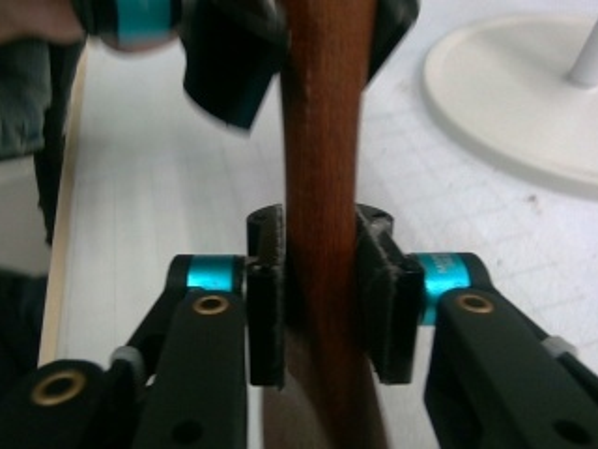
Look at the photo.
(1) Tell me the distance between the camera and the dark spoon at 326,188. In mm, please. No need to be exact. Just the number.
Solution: 88
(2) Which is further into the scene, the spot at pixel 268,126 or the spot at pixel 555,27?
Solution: spot at pixel 555,27
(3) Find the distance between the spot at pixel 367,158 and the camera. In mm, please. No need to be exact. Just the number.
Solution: 261
